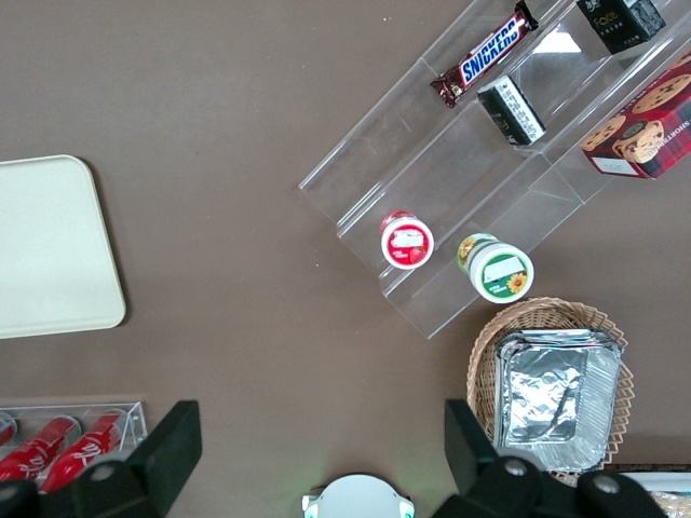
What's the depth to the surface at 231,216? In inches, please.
I'd say 24.0 in.
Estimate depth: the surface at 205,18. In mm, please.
546 mm from the camera.
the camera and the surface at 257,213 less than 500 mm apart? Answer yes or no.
no
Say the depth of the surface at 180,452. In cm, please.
Roughly 12.3 cm.
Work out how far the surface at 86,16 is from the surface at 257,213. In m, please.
Just about 0.339 m.
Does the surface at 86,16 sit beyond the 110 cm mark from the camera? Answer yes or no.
no
